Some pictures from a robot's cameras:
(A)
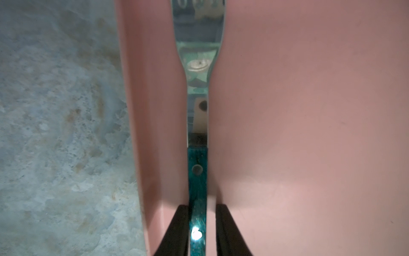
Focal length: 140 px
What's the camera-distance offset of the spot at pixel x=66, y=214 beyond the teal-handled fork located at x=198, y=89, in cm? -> 4 centimetres
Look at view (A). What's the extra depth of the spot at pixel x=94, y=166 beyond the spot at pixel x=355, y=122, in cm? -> 2 centimetres
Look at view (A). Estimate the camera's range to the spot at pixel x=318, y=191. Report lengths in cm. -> 9 centimetres
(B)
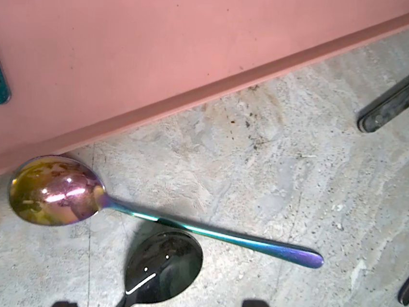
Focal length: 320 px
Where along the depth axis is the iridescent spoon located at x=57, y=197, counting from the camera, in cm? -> 17 centimetres
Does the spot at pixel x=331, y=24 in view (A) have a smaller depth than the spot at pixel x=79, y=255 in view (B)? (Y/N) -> Y
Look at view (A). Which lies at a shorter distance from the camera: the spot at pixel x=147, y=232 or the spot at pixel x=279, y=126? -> the spot at pixel x=279, y=126
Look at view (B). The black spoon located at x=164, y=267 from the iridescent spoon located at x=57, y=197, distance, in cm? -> 7 centimetres
